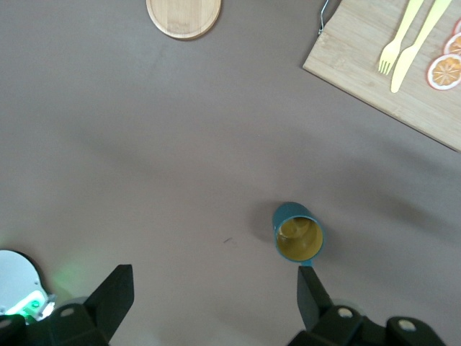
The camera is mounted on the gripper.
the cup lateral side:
right
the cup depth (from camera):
52.5 centimeters
